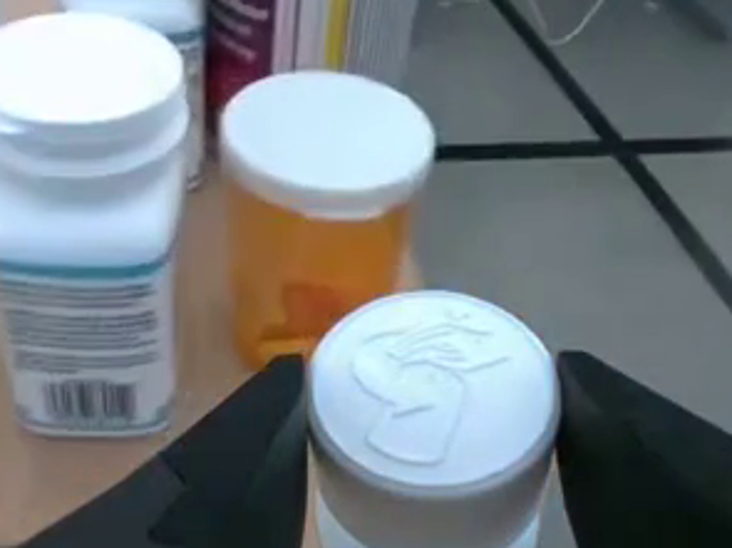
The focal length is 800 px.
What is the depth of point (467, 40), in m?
2.548
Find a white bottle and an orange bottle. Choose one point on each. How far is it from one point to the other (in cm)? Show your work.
White bottle: at (73, 73), depth: about 15.9 cm
Orange bottle: at (326, 135), depth: about 18.3 cm
Offset in the image plane: about 5.0 cm
Depth offset = 18.3 - 15.9 = 2.4 cm
Straight-line distance = sqrt(offset in the image plane^2 + depth offset^2) = sqrt(5.0^2 + 2.4^2) = 5.5 cm
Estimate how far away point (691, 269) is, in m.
1.833
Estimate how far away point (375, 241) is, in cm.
17.8
